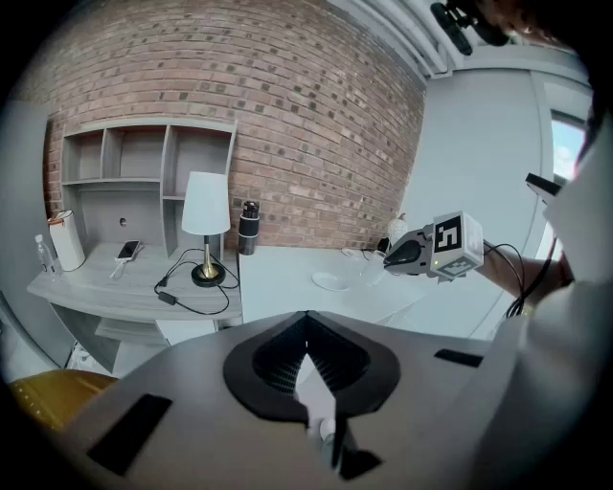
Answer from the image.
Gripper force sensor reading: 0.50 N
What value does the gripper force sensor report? 0.50 N
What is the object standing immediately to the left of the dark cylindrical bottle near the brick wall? A table lamp
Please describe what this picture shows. A wide-angle view from a gripper shows a room with a brick wall, a grey desk with shelves, a white surface, and a second hand-held device on the right.
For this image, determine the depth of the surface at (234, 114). Around 48.3 cm.
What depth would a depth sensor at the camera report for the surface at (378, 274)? The surface at (378, 274) sits about 32.1 cm away.
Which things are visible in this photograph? A lamp, a phone, a dark bottle, a desk with shelves, a white plate, a brick wall and gripper devices are visible.
